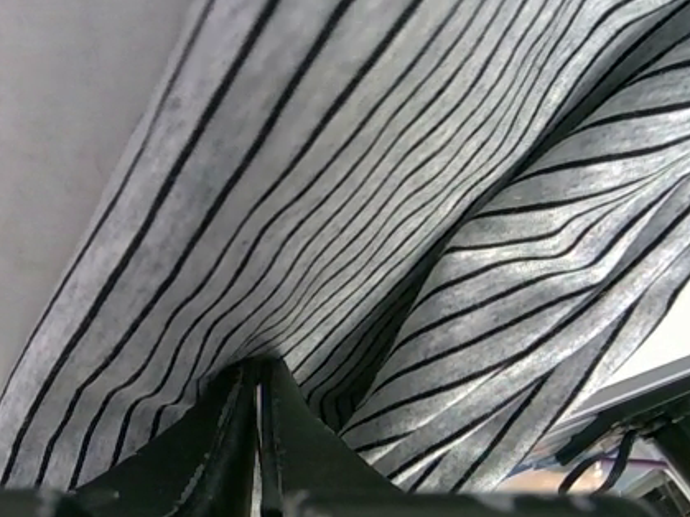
(1) What is the distance between the camera and the surface at <432, 117>?
Solution: Depth: 4.1 inches.
(2) Along the viewing direction, how far away is the surface at <102, 226>?
Solution: About 3.6 inches.
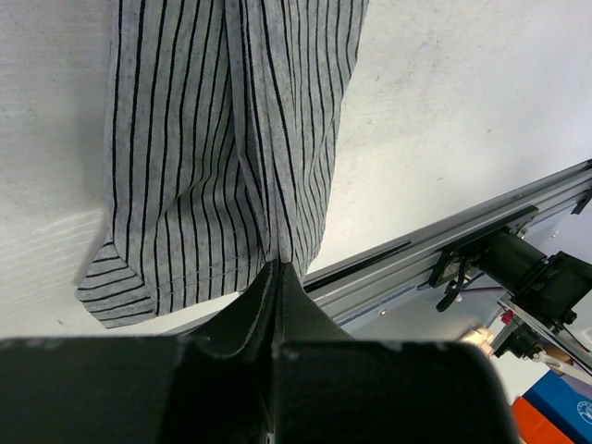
(3) What is the distance between the camera and the surface at <18, 244>?
Solution: Depth: 5.8 inches.
(4) Along the viewing direction, how far away is the surface at <575, 210>?
Solution: About 25.4 inches.
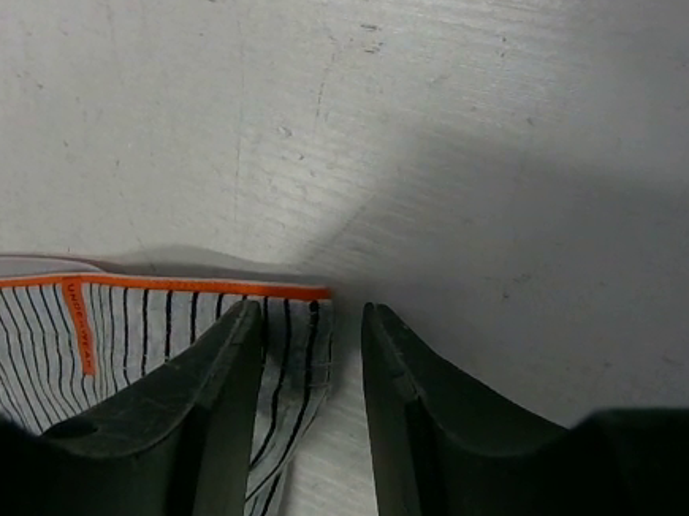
(5) What is the distance between the camera and the surface at <643, 401>?
Solution: Depth: 5.2 inches.
(6) Along the viewing direction, how far away is the surface at <149, 290>?
Solution: About 6.6 inches.
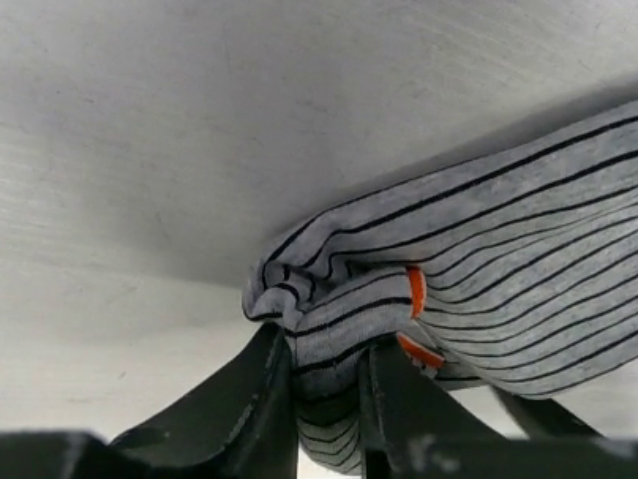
(7) What is the distance between the camera and the surface at <435, 51>?
Solution: Depth: 3.9 inches.
(8) Along the viewing direction, how far away is the surface at <228, 305>?
Solution: About 6.0 inches.
